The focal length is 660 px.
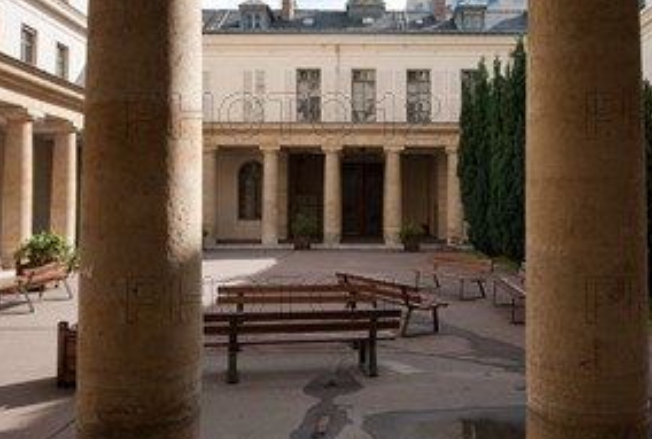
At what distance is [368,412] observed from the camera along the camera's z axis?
691 centimetres

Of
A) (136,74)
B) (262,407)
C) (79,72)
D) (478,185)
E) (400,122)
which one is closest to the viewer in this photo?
(136,74)

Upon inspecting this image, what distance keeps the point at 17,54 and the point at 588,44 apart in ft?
73.1

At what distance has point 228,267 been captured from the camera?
2297 centimetres

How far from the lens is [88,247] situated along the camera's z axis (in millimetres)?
4375

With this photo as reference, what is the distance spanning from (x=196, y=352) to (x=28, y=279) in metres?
10.7

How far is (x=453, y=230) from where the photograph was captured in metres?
33.3

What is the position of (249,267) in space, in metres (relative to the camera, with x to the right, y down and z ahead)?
(-2.64, 1.63, 23.07)

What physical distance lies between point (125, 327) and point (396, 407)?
3650mm

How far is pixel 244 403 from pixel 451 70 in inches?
1206

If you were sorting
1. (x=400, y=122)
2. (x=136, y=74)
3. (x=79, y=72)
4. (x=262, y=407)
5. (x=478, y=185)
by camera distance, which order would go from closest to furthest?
1. (x=136, y=74)
2. (x=262, y=407)
3. (x=478, y=185)
4. (x=79, y=72)
5. (x=400, y=122)

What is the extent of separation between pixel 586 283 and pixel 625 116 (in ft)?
3.66

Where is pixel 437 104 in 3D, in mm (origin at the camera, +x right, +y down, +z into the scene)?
(6098, -6289, 35169)

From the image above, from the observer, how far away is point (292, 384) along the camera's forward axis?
315 inches

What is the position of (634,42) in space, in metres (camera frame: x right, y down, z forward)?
(2.07, -1.18, 4.24)

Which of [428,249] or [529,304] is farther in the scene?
[428,249]

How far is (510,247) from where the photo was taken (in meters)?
18.4

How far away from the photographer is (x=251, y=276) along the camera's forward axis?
2028 centimetres

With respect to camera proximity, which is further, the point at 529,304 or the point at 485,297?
the point at 485,297

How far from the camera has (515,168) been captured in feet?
58.9

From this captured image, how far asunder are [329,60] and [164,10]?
32019 mm

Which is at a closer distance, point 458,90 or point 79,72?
point 79,72

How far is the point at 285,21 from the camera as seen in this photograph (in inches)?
1557
